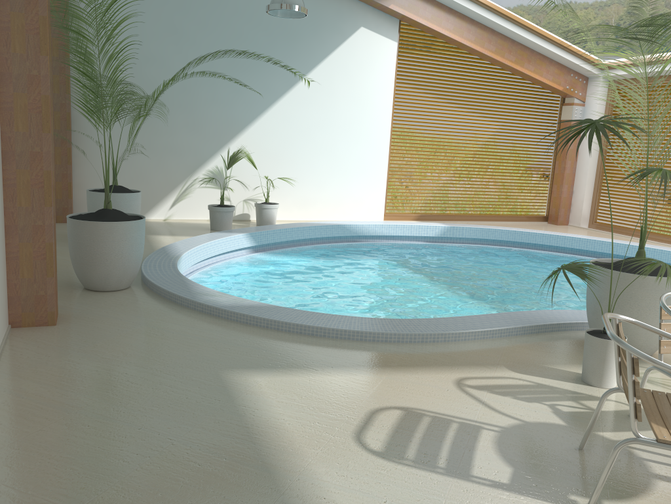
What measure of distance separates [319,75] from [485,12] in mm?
3201

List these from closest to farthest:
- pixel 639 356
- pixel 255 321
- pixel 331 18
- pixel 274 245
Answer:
pixel 639 356 → pixel 255 321 → pixel 274 245 → pixel 331 18

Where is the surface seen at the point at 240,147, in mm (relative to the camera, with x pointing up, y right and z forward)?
(1757, -1603, 9770)

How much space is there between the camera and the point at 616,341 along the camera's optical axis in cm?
232

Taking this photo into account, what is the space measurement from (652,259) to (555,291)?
12.7 feet

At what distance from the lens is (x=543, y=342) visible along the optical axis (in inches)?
178

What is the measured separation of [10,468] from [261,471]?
1.05 meters

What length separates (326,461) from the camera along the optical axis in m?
2.65

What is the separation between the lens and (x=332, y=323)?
441cm

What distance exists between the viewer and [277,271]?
7.54 meters

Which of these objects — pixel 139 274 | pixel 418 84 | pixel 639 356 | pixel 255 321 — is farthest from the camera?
pixel 418 84

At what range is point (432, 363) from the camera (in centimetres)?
393

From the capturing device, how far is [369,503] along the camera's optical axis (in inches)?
92.5

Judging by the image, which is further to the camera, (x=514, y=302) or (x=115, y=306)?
(x=514, y=302)

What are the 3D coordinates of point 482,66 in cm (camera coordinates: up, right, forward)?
(376, 298, 1179)

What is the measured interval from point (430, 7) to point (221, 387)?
29.2 feet

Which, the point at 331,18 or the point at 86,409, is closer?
the point at 86,409

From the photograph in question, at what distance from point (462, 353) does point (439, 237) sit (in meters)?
6.63

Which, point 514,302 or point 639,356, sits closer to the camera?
point 639,356

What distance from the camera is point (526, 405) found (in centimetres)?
336

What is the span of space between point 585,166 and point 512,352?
9.02 metres

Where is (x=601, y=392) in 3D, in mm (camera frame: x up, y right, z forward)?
(-874, 1665, 3632)

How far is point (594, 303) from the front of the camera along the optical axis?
4.37 m
